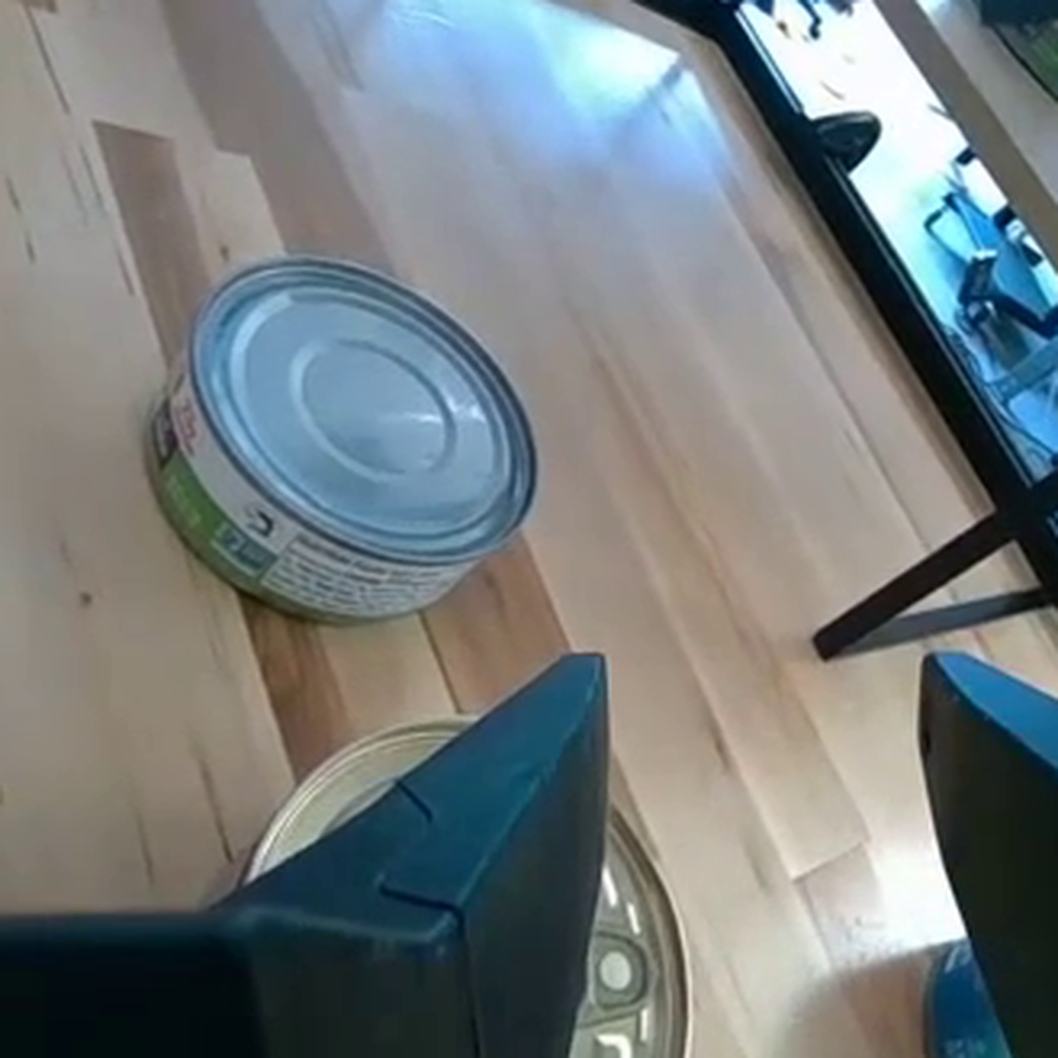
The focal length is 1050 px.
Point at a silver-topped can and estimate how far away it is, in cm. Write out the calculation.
Location: (348, 435)
Endpoints: (175, 372), (519, 525)
Size in the image = sqrt((519 - 175)^2 + (525 - 372)^2) = 376 px
True size ≈ 8.1 cm
Distance = focal length * true size / size in the image = 1050 * 8.1 / 376 = 22.6 cm
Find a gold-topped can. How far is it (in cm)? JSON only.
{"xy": [638, 1017], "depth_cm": 18.7}
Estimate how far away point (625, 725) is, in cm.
28.6
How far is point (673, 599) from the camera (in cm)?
32.9
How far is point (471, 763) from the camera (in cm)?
7.8
